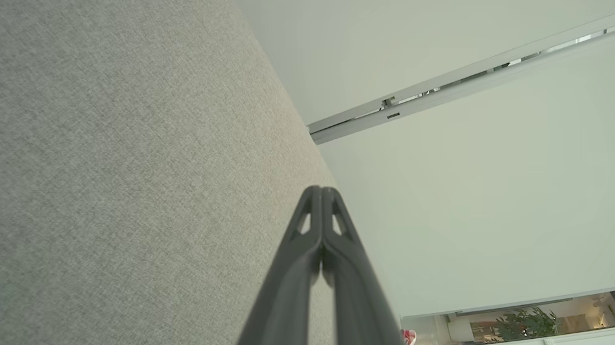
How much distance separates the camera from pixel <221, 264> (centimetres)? Close to 23.4 centimeters.
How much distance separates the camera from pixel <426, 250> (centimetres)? Close to 113.3 centimeters.
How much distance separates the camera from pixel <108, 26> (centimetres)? Close to 20.2 centimeters.
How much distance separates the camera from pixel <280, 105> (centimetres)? Close to 42.2 centimeters.
